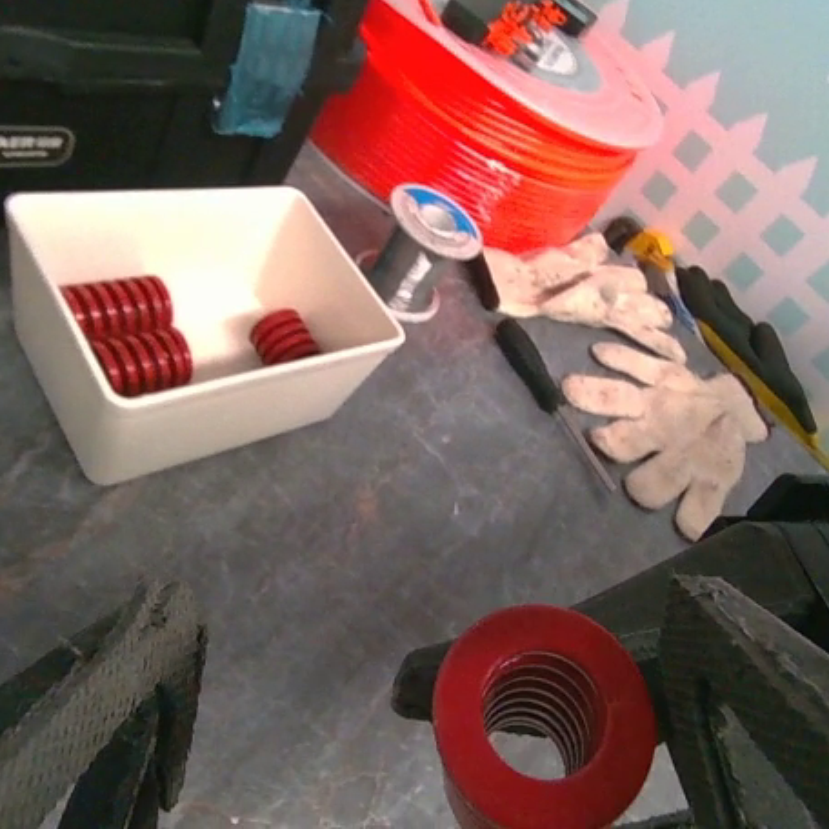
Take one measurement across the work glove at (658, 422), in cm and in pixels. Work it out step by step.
Real span ≈ 14.8 cm
Edge pixels: (591, 376), (740, 477)
Span in the image = √((740 − 591)² + (477 − 376)²) = 180 px
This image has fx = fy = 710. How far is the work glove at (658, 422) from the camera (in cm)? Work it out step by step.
Distance = focal length × real span / span in the image = 710 × 14.8 / 180 = 58.4 cm
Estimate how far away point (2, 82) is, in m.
0.306
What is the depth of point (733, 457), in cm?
57.6
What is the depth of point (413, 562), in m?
0.360
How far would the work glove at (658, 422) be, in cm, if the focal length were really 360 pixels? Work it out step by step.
Distance = focal length × real span / span in the image = 360 × 14.8 / 180 = 29.6 cm
